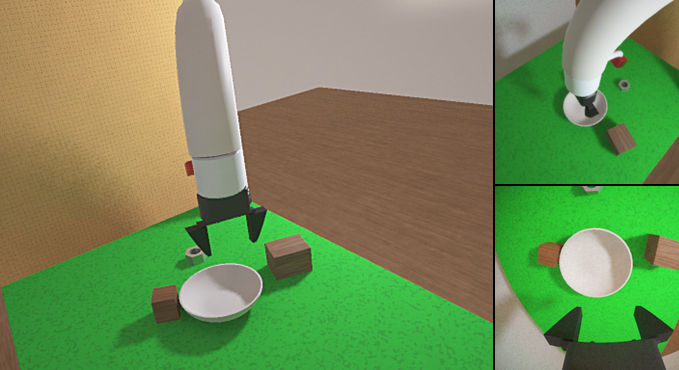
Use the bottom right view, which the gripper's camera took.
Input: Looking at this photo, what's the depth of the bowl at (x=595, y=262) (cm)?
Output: 22.9 cm
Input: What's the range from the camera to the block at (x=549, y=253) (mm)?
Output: 190 mm
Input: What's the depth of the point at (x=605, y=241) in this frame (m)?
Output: 0.200 m
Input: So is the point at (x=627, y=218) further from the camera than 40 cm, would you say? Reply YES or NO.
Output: NO
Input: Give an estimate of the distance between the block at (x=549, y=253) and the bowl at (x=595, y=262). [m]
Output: 0.101 m
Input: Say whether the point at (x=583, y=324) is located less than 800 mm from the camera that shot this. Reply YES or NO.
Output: YES
